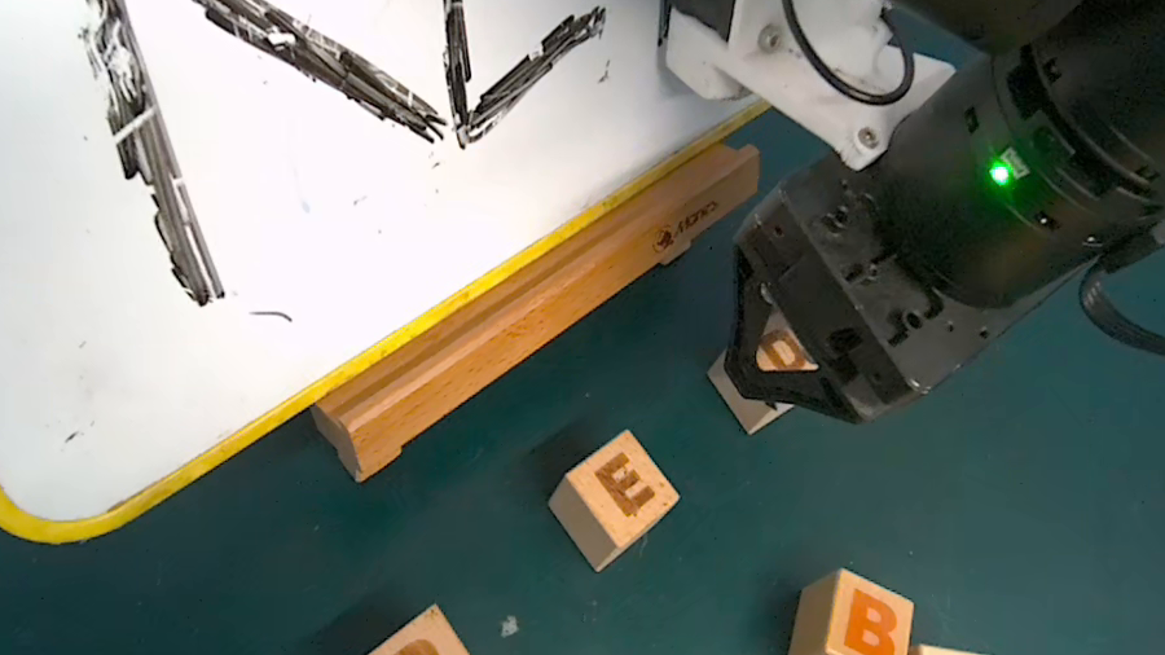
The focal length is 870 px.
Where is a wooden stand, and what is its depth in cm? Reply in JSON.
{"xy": [483, 341], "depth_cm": 26.6}
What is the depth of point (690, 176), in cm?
31.0
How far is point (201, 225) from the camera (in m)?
0.207
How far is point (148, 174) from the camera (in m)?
0.194
